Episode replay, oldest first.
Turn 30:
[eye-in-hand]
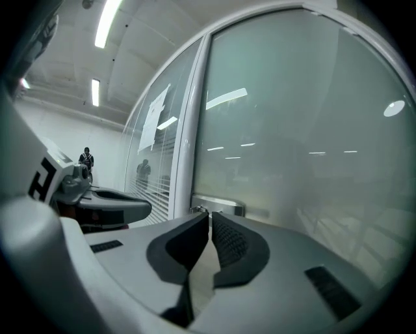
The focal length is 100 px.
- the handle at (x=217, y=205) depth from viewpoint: 247 millimetres
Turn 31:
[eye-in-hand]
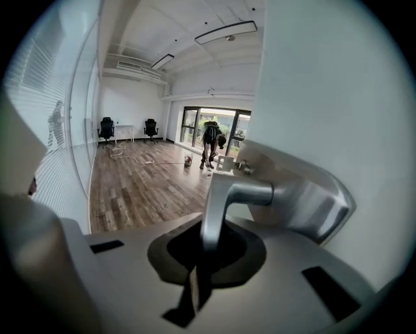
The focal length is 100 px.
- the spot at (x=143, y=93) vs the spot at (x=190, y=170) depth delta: 1078 millimetres
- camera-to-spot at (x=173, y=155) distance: 3221 millimetres
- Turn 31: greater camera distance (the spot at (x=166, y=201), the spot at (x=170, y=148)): the spot at (x=170, y=148)
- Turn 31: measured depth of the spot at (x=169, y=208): 1268 millimetres
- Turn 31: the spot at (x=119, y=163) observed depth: 1952 millimetres
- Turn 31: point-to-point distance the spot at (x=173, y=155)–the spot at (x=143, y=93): 3543 millimetres
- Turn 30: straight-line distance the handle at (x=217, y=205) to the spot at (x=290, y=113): 296 millimetres
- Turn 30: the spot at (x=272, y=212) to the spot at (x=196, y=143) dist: 310 millimetres
